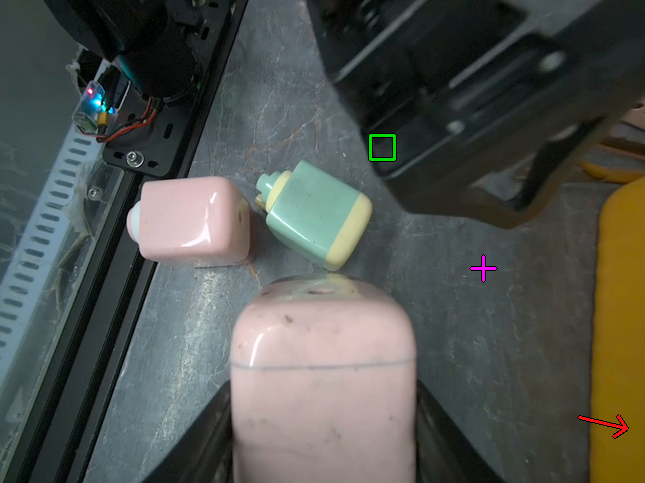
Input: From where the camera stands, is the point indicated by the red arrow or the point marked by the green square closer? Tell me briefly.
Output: The point marked by the green square is closest.
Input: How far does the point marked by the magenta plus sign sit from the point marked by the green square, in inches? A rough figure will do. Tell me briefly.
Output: Estimated: 9 inches.
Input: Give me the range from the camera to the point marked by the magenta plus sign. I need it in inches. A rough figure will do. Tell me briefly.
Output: Around 10 inches.
